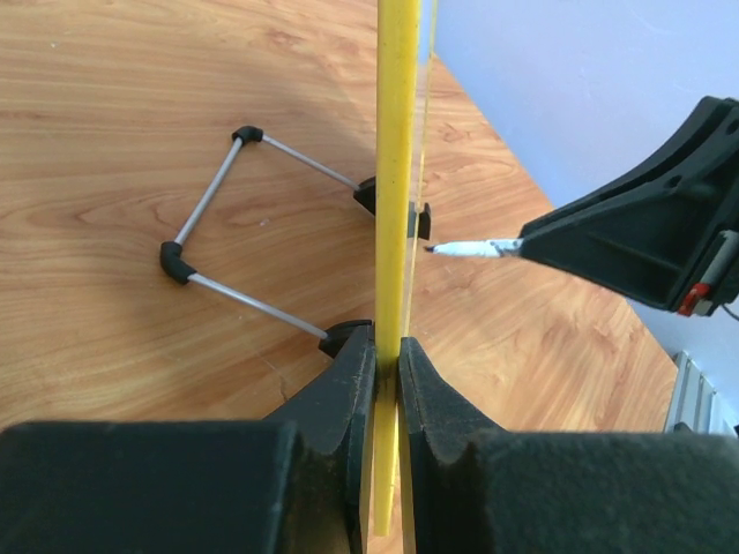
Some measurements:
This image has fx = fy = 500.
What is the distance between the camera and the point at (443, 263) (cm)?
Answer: ~44.6 cm
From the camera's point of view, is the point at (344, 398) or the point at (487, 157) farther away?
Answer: The point at (487, 157)
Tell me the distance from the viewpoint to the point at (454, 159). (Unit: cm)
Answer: ~59.0 cm
